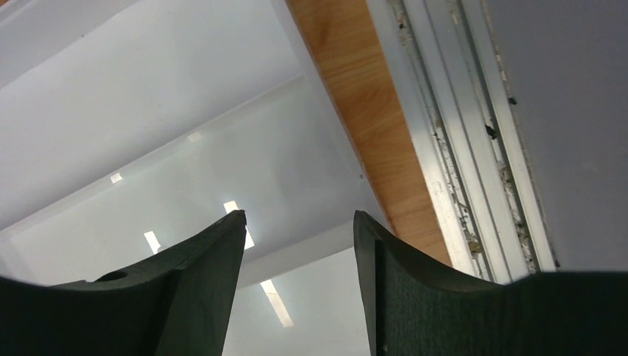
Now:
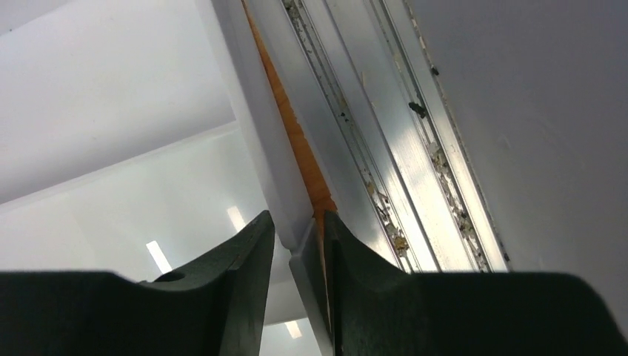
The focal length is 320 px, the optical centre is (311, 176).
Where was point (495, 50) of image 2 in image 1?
[567, 86]
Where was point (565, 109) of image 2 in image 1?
[622, 140]
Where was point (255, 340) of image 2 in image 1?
on the gripper
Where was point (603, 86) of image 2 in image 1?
out of view
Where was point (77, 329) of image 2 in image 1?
on the gripper
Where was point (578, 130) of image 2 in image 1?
out of view
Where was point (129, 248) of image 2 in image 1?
hidden
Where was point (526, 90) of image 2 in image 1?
[590, 122]
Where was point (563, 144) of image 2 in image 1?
[617, 170]
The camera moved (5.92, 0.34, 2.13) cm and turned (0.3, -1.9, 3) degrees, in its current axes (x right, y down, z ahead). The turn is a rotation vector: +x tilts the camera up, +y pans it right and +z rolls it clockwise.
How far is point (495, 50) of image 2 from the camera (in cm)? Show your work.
Same point in image 1: (567, 86)
Lens distortion: small
Corrected for the turn = (567, 86) rotated by (-0.3, 1.9, -3) degrees = (579, 71)
Parallax in x = 579 - 495 = 84 px
Pixels from centre = 579 - 311 = 268 px
Depth = (focal length · move right - pixels from centre · move ahead) / parallax = (320 · 5.92 - 268 · 2.13) / 84 = (1894.4 - 570.84) / 84 = 1323.56 / 84 = 15.8 cm
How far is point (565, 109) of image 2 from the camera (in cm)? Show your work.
Same point in image 1: (622, 140)
Lens distortion: small
Corrected for the turn = (622, 140) rotated by (-0.3, 1.9, -3) degrees = (641, 123)
Parallax in x = 641 - 565 = 76 px
Pixels from centre = 641 - 311 = 330 px
Depth = (focal length · move right - pixels from centre · move ahead) / parallax = (320 · 5.92 - 330 · 2.13) / 76 = (1894.4 - 702.9) / 76 = 1191.5 / 76 = 15.7 cm
